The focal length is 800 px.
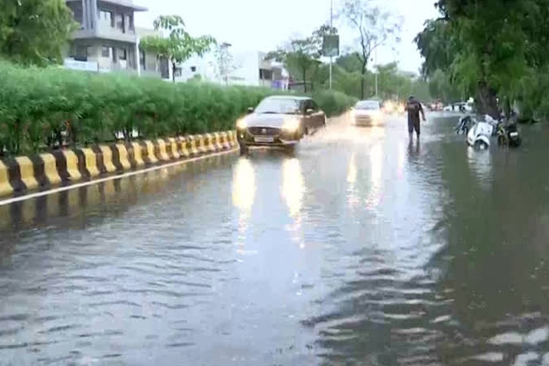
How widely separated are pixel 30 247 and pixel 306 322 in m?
3.77

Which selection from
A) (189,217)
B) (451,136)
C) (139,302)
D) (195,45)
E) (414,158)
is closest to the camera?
(139,302)

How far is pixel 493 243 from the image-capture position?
871 centimetres

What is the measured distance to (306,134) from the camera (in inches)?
1202

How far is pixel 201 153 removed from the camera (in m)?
22.7

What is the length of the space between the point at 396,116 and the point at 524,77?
43.0m

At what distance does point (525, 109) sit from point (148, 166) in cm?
4092

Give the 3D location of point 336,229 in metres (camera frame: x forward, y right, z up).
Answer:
(9.62, 0.74, -0.56)

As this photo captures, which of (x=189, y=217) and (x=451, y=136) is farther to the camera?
(x=451, y=136)

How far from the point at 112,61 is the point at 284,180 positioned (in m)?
46.5

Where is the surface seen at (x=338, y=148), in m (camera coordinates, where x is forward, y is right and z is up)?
(25.14, 2.02, 1.08)

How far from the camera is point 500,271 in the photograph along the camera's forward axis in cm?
737

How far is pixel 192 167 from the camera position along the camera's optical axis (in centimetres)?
1820

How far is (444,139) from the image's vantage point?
31091mm

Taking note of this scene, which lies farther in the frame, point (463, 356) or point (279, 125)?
point (279, 125)

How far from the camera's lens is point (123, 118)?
18224 mm

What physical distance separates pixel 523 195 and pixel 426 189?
163cm

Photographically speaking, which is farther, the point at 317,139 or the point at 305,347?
the point at 317,139

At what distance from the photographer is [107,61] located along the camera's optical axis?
57726 millimetres

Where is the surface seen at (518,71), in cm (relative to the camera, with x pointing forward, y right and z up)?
(3262, 1000, 456)

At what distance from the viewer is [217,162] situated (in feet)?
64.6

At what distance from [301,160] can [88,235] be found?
11594mm

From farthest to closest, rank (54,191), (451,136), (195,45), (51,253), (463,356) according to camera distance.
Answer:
(195,45)
(451,136)
(54,191)
(51,253)
(463,356)
